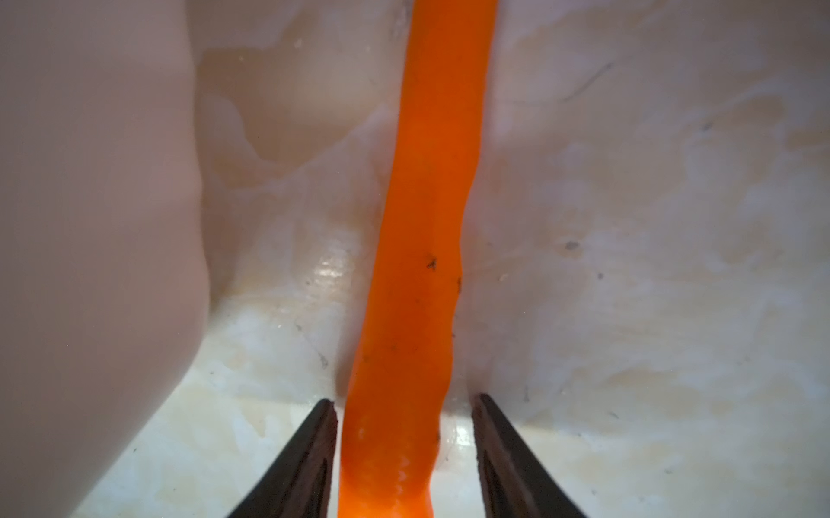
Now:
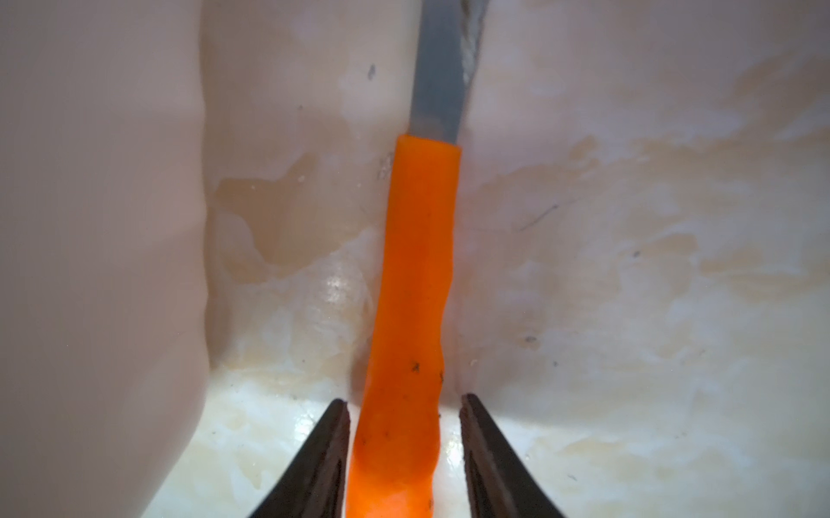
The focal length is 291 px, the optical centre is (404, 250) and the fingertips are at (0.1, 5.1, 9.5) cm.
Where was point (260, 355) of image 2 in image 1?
[258, 278]
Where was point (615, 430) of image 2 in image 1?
[667, 357]
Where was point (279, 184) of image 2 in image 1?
[271, 53]
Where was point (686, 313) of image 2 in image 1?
[763, 204]
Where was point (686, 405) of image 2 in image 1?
[753, 323]
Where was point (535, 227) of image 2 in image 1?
[583, 95]
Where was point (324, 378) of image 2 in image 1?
[331, 304]
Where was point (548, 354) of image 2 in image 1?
[592, 264]
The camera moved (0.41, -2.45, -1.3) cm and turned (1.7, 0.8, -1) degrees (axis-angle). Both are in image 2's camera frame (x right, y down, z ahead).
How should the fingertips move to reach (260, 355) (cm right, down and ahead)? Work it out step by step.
Same point in image 1: (258, 278)
Lens distortion: small
Without the rotation = (258, 278) rotated by (-1.7, -0.8, 1) degrees = (252, 284)
Shift in y = 284 - 355 = -71 px
Pixels from centre = 284 - 250 = 34 px
Depth = (focal length × move down - pixels from centre × move ahead) / shift = (291 × (-2.45) - 34 × (-1.3)) / (-71) = (-712.95 - (-44.2)) / (-71) = -668.75 / (-71) = 9.4 cm
Right of the camera ≈ -4.7 cm
Down from the camera ≈ 3.2 cm
Offset = (right, down, depth) - fingertips = (-4.7, 3.2, 9.4) - (0.1, 5.1, 9.5) = (-4.8, -1.9, -0.1) cm
Would closing now pinch that exact spot? maybe
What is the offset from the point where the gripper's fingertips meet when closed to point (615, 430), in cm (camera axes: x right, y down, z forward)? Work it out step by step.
Same point in image 1: (667, 357)
Lens distortion: small, but non-square pixels can throw off triangulation
Estimated depth ≈ 10.1 cm
Right of the camera ≈ 7.4 cm
Down from the camera ≈ 5.9 cm
Offset = (right, down, depth) - fingertips = (7.4, 5.9, 10.1) - (0.1, 5.1, 9.5) = (7.3, 0.8, 0.6) cm
Would closing now pinch that exact spot? no
